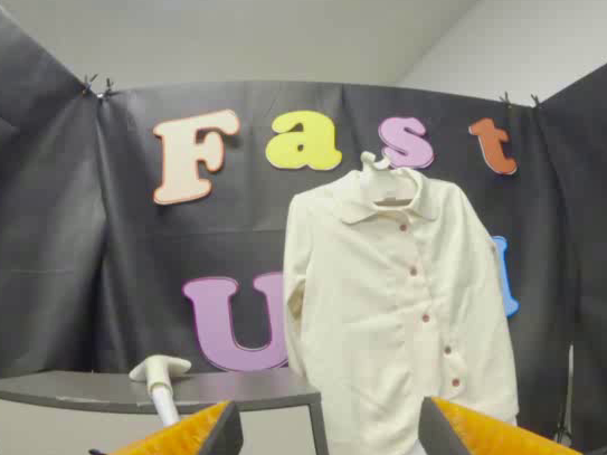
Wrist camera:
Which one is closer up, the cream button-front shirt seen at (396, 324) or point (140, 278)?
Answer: The cream button-front shirt seen at (396, 324).
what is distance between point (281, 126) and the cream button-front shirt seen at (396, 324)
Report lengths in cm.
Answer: 81.0 cm.
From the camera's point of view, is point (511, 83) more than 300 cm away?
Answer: No.
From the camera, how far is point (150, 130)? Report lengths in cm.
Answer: 105.2 cm.
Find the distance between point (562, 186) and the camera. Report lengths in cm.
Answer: 116.2 cm.
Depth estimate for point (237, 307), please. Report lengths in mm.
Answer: 932 mm.
